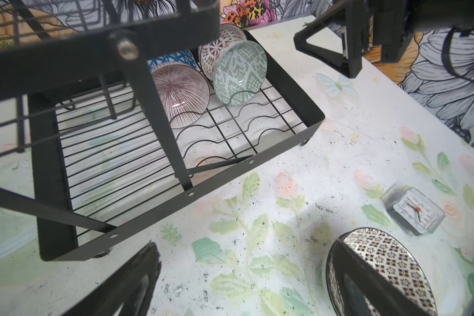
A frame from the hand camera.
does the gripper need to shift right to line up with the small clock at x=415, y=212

Yes

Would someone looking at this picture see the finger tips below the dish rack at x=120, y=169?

Yes

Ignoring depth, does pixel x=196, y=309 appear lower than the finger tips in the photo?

Yes

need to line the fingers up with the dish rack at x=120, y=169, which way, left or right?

Left

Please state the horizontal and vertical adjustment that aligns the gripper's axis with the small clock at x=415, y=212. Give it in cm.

Right 28.6 cm; down 13.0 cm

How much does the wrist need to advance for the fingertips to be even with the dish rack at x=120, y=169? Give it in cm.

19.3 cm

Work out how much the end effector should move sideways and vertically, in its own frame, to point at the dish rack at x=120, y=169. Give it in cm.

Left 20.6 cm; down 6.8 cm

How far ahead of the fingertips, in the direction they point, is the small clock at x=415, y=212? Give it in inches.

6.2 in

